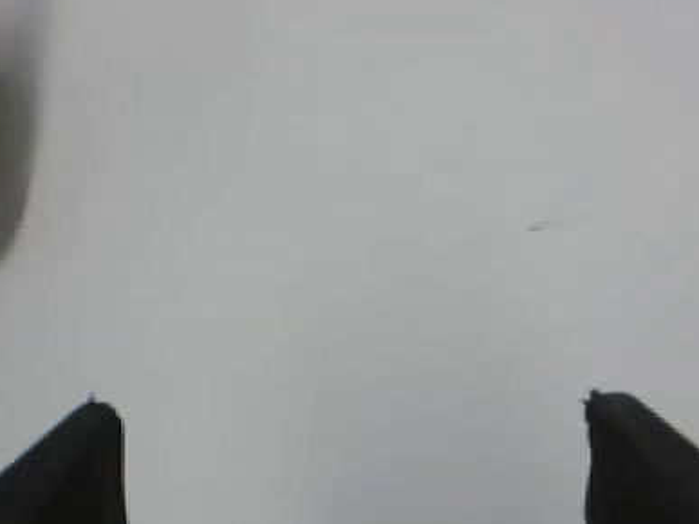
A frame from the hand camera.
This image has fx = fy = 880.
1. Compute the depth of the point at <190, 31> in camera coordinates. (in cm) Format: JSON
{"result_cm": 47.4}
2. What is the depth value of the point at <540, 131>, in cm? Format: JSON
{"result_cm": 42.1}
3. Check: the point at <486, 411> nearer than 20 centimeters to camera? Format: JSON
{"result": false}
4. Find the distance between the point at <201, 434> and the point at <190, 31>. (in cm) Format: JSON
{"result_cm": 23.0}
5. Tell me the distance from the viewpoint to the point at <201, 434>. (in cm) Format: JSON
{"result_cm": 34.4}
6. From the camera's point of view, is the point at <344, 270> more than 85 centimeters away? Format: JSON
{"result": false}
